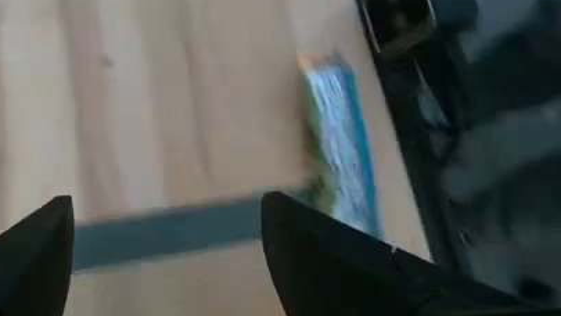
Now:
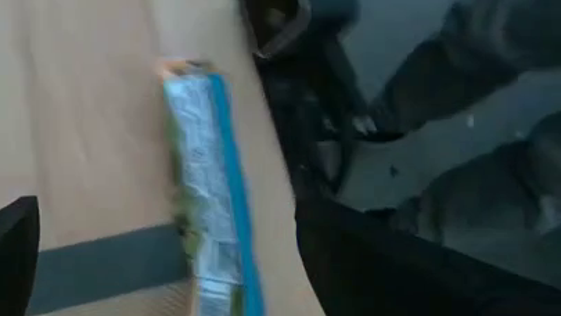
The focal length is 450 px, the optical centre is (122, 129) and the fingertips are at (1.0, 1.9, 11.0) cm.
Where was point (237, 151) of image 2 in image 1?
[364, 130]
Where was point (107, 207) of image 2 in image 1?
[255, 170]
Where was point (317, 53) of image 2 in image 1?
[437, 52]
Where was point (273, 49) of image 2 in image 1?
[396, 46]
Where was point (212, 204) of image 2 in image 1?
[344, 169]
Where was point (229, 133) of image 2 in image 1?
[357, 115]
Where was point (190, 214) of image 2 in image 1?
[325, 177]
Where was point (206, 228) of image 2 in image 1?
[339, 188]
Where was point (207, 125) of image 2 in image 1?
[338, 107]
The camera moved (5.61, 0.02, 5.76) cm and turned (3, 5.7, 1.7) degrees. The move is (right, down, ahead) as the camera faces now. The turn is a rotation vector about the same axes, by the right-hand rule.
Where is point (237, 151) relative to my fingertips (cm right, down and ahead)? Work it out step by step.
Match in image 1: (364, 130)
Lens distortion: small
Corrected for the turn = (364, 130) rotated by (-3, -5.7, -1.7) degrees = (310, 147)
Disparity in x = 310 - 237 = 73 px
Pixels from centre = 310 - 122 = 188 px
Depth = (focal length * move right - pixels from centre * move ahead) / disparity = (450 * 5.61 - 188 * 5.76) / 73 = (2524.5 - 1082.88) / 73 = 1441.62 / 73 = 19.7 cm
Right of the camera = (x - centre x) * depth / focal length = (237 - 122) * 19.7 / 450 = 5.0 cm
Down from the camera = (y - centre y) * depth / focal length = (151 - 129) * 19.7 / 450 = 1.0 cm
Offset = (right, down, depth) - fingertips = (5.0, 1.0, 19.7) - (1.0, 1.9, 11.0) = (4.0, -0.9, 8.7) cm
Would the fingertips close on that exact spot? no
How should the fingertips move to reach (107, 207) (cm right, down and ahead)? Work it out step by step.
Match in image 1: (255, 170)
Lens distortion: small
Corrected for the turn = (255, 170) rotated by (-3, -5.7, -1.7) degrees = (210, 189)
Disparity in x = 210 - 107 = 103 px
Pixels from centre = 210 - 122 = 88 px
Depth = (focal length * move right - pixels from centre * move ahead) / disparity = (450 * 5.61 - 88 * 5.76) / 103 = (2524.5 - 506.88) / 103 = 2017.62 / 103 = 19.6 cm
Right of the camera = (x - centre x) * depth / focal length = (107 - 122) * 19.6 / 450 = -0.7 cm
Down from the camera = (y - centre y) * depth / focal length = (207 - 129) * 19.6 / 450 = 3.4 cm
Offset = (right, down, depth) - fingertips = (-0.7, 3.4, 19.6) - (1.0, 1.9, 11.0) = (-1.7, 1.5, 8.6) cm
Would the fingertips close on that exact spot? no
